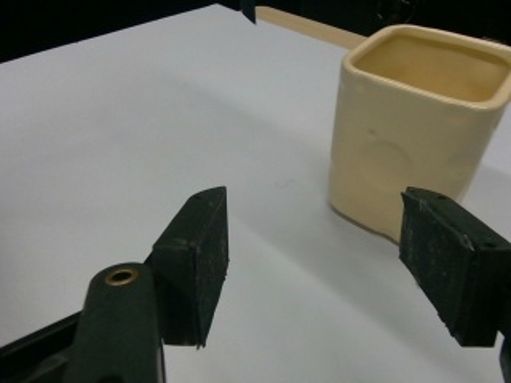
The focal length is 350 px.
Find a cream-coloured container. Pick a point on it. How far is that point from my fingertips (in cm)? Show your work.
Where the fingertips would meet: at (312, 211), depth ≈ 11.2 cm
Cream-coloured container: at (430, 78), depth ≈ 22.4 cm
Ahead = object depth − fingertip depth = 22.4 − 11.2 = 11.2 cm
Right of the fingertips ≈ 8.5 cm
Down from the fingertips ≈ -7.9 cm
Distance = √(ahead² + right² + down²) = √(11.2² + 8.5² + (-7.9)²) = 16.1 cm
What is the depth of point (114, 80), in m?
0.40
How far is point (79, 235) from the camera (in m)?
0.24
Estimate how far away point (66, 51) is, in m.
0.46
